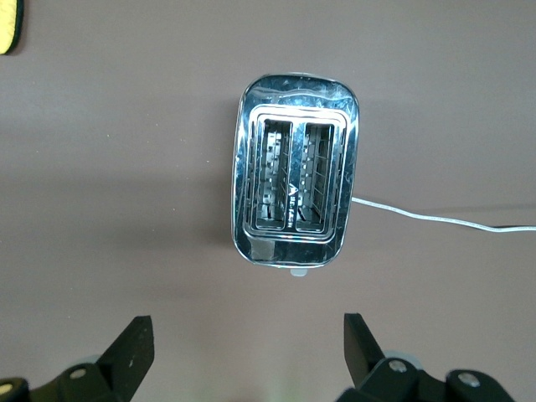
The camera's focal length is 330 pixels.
[request] tool tip to the chrome two-slot toaster @ (x=296, y=180), in tool frame
[centimetres] A rough figure will do. Number only. Use signs: + is right and up and forward.
[reply] [+5, +6, +26]
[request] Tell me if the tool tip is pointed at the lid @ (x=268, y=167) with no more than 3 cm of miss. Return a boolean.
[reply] no lid in this image
